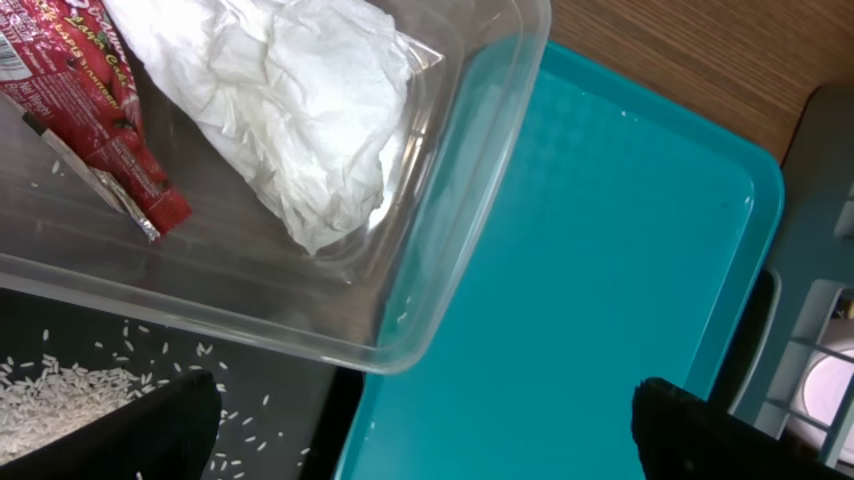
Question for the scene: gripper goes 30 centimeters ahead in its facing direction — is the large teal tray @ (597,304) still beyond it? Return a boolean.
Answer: False
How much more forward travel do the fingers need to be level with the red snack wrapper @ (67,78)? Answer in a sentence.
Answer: Only counting the approach direction, the red snack wrapper @ (67,78) is forward of the fingertip plane by 134 millimeters.
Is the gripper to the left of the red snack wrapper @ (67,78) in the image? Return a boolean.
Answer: False
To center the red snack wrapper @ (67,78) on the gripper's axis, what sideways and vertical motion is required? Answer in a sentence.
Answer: To line the gripper up with the red snack wrapper @ (67,78) in its own frame, it should move 162 millimeters to the left and 53 millimeters up.
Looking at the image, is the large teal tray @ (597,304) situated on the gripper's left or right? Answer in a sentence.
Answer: With the gripper as reference, the large teal tray @ (597,304) sits to the right.
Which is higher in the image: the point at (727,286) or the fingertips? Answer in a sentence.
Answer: In the image, the point at (727,286) appears higher than the fingertips.
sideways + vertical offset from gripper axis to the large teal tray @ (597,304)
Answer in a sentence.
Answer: Aligning the claw with the large teal tray @ (597,304) in the gripper's frame takes 134 millimeters to the right and 124 millimeters down.
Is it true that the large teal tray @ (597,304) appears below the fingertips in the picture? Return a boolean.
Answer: False.
